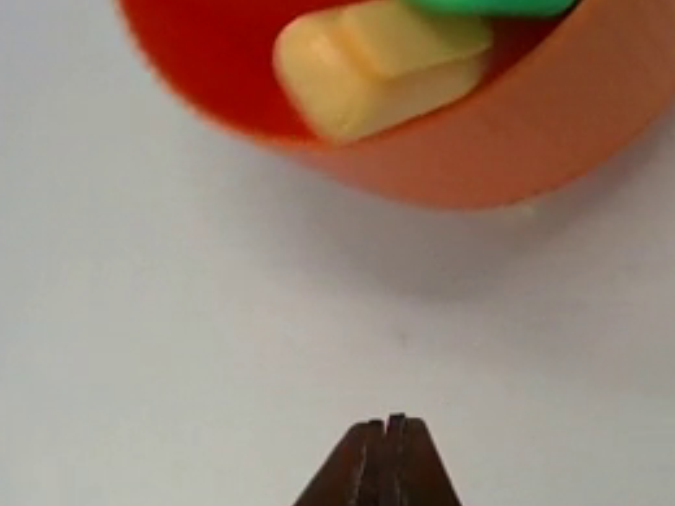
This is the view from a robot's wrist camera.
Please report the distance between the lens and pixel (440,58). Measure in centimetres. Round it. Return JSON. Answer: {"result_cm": 20}
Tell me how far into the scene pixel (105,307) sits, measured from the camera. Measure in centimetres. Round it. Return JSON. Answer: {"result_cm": 37}
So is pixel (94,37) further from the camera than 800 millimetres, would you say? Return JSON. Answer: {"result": false}
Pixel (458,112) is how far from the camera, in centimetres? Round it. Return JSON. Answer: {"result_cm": 20}
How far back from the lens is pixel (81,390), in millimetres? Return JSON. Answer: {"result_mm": 369}
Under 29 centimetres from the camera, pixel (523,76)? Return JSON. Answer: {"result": true}
